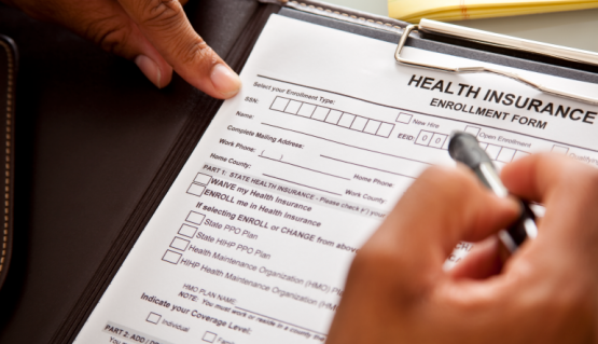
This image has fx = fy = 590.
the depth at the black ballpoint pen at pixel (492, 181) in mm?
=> 266
